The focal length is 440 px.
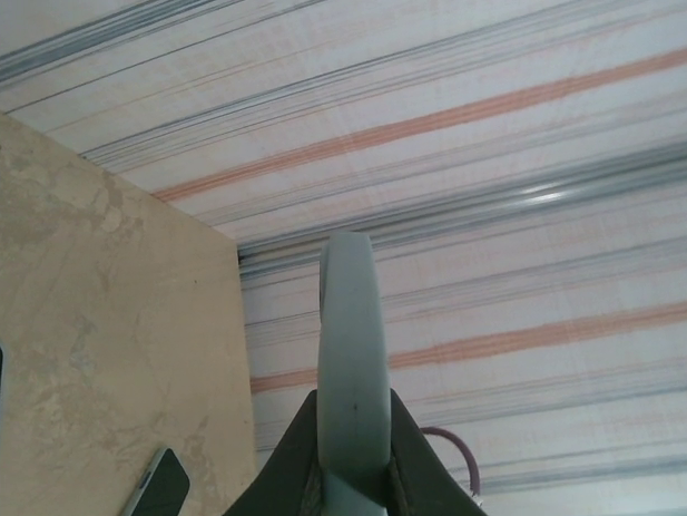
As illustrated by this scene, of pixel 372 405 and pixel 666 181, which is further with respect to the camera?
pixel 666 181

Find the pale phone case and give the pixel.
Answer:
(351, 328)

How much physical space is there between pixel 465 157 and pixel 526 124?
0.320 ft

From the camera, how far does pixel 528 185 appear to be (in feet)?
2.555

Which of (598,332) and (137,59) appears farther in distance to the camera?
(598,332)

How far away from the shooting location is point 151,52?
14.59 inches

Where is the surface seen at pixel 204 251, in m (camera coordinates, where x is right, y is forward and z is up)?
(-0.231, 0.719, 0.011)

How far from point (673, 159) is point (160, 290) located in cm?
85.7

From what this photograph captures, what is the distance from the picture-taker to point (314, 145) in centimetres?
55.8

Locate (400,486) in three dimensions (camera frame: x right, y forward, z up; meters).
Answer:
(0.009, 0.065, -0.035)

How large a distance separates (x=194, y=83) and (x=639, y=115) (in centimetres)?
59.7

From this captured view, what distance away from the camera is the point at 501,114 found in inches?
21.80

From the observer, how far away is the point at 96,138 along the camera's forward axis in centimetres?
46.8

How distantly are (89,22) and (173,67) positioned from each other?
2.85 inches

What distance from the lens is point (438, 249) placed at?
0.825 m

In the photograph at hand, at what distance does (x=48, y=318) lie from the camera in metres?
0.406

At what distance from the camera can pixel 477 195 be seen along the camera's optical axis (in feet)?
2.607

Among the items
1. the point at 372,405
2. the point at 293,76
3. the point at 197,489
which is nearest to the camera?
the point at 372,405
